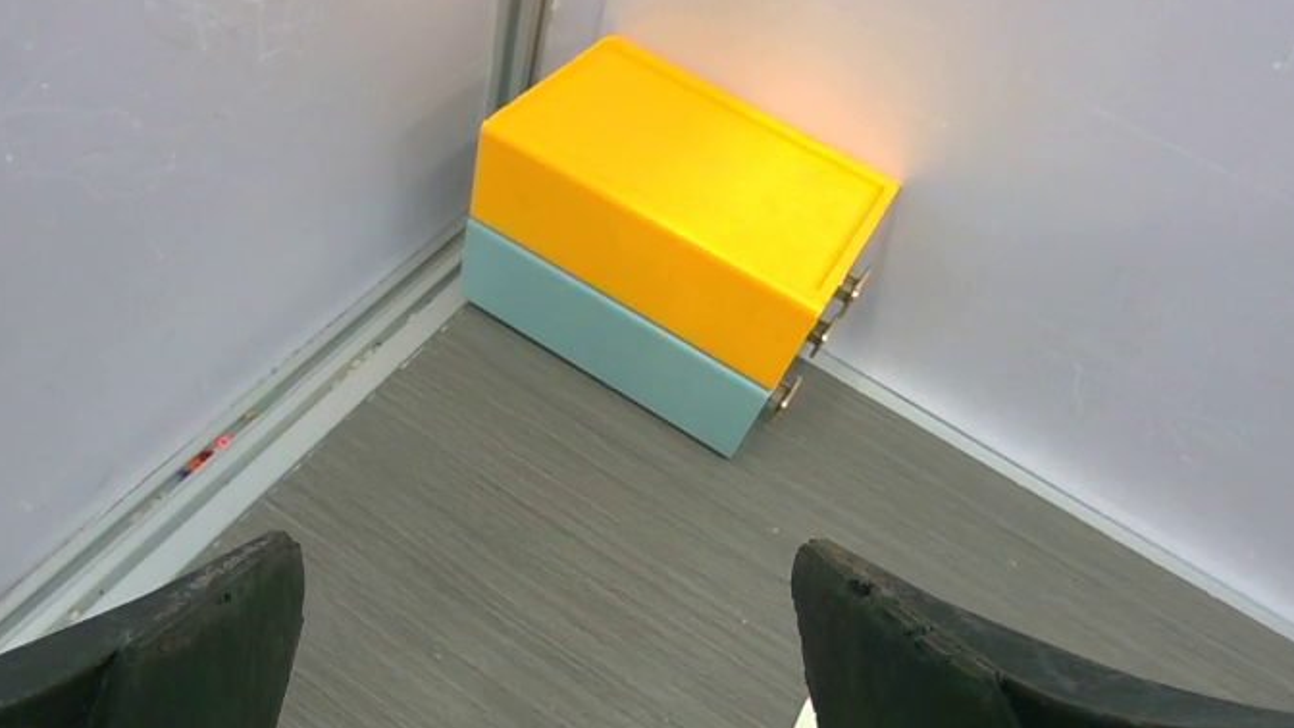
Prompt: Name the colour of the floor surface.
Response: Dark grey

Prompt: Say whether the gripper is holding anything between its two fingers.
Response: No, the space between the gripper's fingers is empty.

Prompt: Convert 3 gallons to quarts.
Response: Three gallons is equal to 12 quarts.

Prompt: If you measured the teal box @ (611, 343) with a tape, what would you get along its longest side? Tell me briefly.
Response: 22.6 cm, roughly.

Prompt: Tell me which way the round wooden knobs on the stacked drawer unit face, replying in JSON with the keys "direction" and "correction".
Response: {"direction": "right", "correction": "The handles are metallic, not round wooden knobs."}

